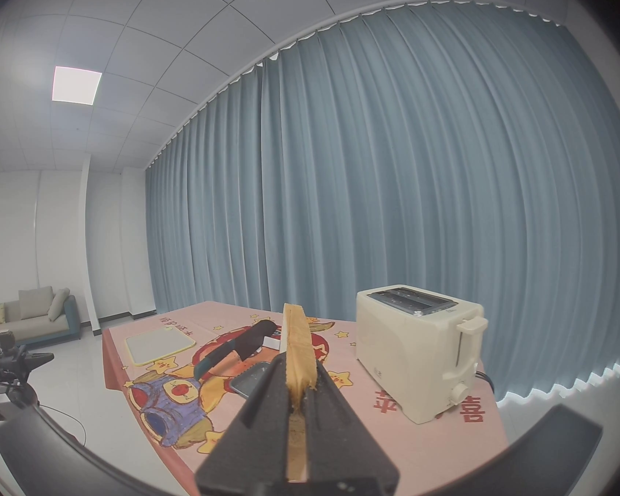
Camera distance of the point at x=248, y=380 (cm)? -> 32.0 cm
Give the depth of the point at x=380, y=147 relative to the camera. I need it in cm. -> 99.4 cm
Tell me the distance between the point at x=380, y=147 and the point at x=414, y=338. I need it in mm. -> 1071 mm
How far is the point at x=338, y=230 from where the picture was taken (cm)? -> 115.5 cm
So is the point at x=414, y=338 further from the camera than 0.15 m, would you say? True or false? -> True
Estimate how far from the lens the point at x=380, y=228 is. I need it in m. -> 1.017 m
